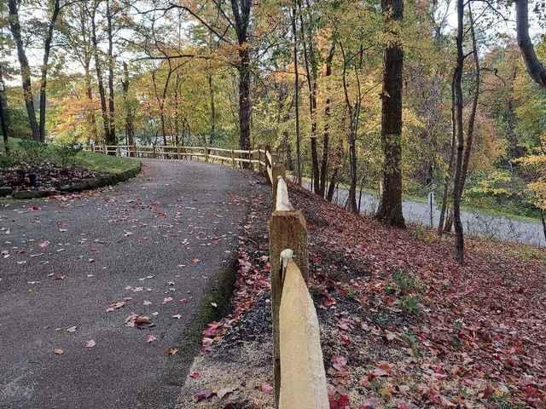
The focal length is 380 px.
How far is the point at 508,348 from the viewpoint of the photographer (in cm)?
507

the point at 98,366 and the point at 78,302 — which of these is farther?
the point at 78,302

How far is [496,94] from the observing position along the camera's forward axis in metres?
29.1

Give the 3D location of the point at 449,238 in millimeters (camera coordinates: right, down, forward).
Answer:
(7281, 1393, 15906)

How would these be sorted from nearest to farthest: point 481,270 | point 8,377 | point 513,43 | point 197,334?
1. point 8,377
2. point 197,334
3. point 481,270
4. point 513,43

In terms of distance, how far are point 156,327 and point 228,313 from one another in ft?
2.73

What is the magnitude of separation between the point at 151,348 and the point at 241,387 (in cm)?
97

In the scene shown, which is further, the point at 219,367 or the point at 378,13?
the point at 378,13

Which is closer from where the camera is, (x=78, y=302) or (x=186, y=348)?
(x=186, y=348)

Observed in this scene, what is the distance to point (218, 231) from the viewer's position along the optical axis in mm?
6816

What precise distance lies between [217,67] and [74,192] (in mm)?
8266

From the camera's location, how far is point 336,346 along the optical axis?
3.63m

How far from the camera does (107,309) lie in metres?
4.07

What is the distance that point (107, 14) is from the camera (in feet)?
70.3

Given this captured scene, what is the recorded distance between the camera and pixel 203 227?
23.2ft

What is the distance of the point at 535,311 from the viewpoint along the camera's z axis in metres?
7.29

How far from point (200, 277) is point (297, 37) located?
10.6 m

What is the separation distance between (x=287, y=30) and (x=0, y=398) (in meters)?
13.5

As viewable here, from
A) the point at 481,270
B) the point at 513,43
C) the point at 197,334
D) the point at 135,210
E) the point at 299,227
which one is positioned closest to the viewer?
the point at 299,227

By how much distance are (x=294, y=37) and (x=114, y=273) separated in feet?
32.9

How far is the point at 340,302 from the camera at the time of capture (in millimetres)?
4734

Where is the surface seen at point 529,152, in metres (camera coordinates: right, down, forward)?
(15.41, -3.15, 23.14)

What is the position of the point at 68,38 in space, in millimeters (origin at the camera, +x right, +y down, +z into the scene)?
(-9614, -7807, 18109)
